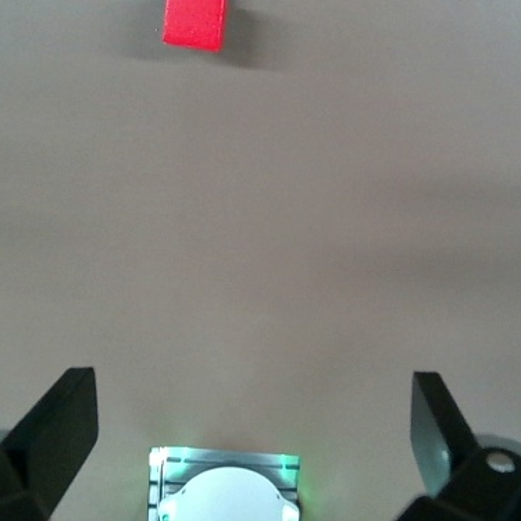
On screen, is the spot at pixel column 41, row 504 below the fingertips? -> yes
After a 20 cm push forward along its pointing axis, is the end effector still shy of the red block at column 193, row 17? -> yes
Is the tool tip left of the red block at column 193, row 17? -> no
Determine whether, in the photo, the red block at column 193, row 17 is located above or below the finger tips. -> above
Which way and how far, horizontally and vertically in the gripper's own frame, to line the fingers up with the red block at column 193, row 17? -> 7.4 cm left, then 17.3 cm up
